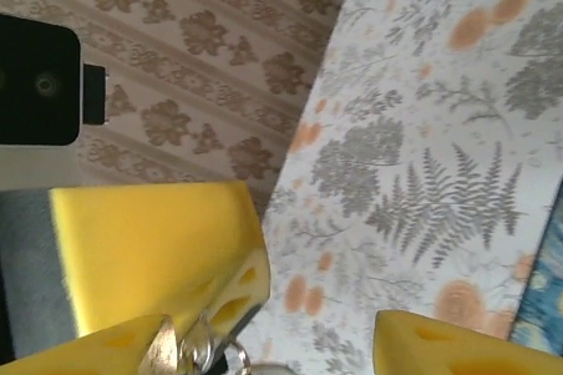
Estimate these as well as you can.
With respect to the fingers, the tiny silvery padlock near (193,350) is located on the left.
